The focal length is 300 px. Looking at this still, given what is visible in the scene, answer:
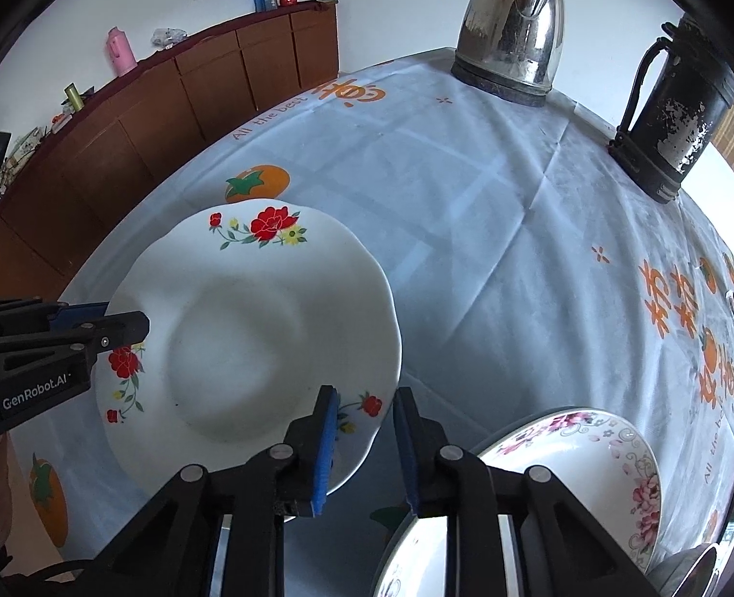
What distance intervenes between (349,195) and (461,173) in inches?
3.83

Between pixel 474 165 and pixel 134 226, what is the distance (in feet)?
1.017

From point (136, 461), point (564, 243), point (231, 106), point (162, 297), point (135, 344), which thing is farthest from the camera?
point (231, 106)

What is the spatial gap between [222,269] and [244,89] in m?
1.920

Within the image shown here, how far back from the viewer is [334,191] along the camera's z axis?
8.35 inches

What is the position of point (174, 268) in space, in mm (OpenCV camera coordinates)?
(-121, -21, 159)

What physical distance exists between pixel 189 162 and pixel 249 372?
0.764 feet

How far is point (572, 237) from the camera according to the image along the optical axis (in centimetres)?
20.0

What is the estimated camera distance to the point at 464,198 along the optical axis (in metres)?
0.212

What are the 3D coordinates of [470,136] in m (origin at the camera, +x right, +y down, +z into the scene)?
(0.105, -0.166, 0.256)

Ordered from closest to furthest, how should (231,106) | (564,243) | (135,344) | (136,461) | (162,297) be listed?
(136,461)
(135,344)
(162,297)
(564,243)
(231,106)

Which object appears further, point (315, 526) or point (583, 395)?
point (583, 395)

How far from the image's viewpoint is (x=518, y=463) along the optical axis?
0.369 feet

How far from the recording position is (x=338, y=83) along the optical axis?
12.29 inches

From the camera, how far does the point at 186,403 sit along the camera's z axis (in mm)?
139

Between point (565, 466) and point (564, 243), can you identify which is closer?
point (565, 466)

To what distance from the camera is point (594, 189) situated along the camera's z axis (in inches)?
9.29

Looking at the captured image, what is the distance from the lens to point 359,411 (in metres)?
0.119

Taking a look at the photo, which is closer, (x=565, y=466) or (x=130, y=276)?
(x=565, y=466)

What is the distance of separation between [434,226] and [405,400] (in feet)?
0.427

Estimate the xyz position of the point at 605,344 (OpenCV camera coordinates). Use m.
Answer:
(0.169, 0.029, 0.158)

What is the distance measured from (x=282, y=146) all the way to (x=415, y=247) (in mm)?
163

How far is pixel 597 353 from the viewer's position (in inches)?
6.10
